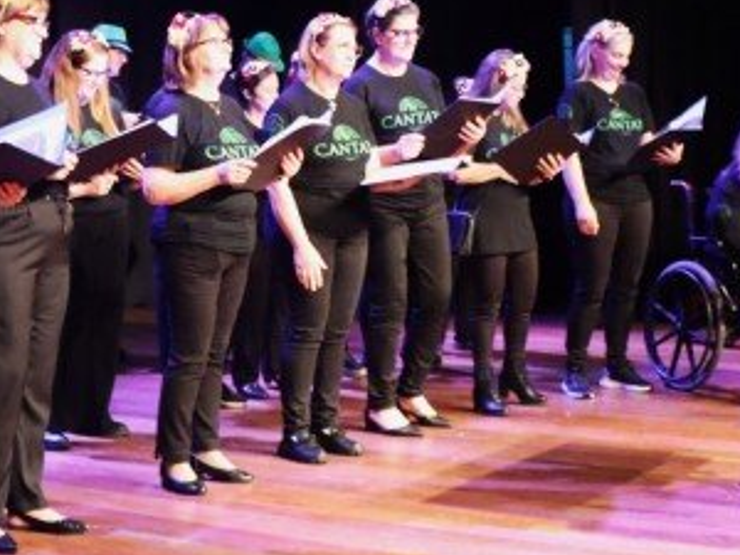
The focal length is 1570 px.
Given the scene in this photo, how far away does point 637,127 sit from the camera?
22.6ft

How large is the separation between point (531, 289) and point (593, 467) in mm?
1352

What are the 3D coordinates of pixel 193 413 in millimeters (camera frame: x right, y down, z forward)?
(-547, 419, 4866)

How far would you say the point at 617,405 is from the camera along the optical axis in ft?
21.5

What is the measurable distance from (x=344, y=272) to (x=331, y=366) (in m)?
0.33

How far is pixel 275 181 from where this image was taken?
15.5 feet

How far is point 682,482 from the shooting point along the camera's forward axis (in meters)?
5.02

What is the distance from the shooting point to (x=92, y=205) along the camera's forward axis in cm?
555

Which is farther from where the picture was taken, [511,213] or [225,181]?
[511,213]

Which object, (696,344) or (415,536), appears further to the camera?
(696,344)

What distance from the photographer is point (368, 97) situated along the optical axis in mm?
5609

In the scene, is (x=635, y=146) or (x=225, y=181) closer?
(x=225, y=181)

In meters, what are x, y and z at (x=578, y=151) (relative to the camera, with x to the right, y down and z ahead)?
(0.85, -0.52, 6.46)

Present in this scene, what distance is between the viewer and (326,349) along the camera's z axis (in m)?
5.31

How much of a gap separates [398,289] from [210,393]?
0.95 metres

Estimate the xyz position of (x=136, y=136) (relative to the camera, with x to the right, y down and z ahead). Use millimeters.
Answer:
(-593, -357, 3948)

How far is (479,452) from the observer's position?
18.0 ft

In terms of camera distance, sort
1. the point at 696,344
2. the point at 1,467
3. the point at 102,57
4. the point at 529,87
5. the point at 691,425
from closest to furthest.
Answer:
the point at 1,467, the point at 102,57, the point at 691,425, the point at 696,344, the point at 529,87

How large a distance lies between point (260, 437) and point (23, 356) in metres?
1.95

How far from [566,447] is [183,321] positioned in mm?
1630

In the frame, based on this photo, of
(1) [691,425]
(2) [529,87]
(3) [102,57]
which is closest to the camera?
(3) [102,57]

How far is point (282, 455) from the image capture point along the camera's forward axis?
211 inches

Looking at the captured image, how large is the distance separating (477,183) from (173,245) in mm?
1907
